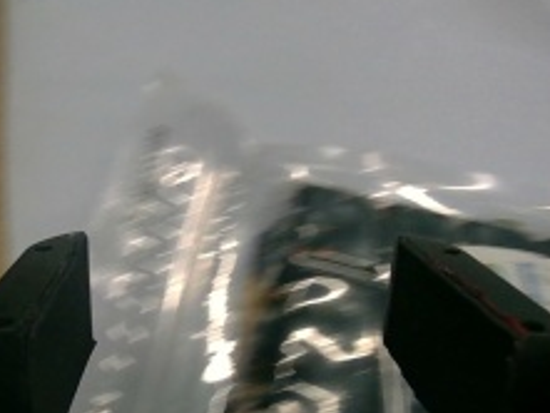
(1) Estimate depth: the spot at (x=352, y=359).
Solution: approximately 15.0 centimeters
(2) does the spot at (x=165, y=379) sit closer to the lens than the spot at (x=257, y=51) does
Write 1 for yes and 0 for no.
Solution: 1
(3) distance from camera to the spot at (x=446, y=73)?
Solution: approximately 28.1 centimeters
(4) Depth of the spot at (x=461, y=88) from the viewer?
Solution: approximately 27.4 centimeters
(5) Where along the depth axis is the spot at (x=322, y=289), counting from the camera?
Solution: approximately 16.3 centimeters
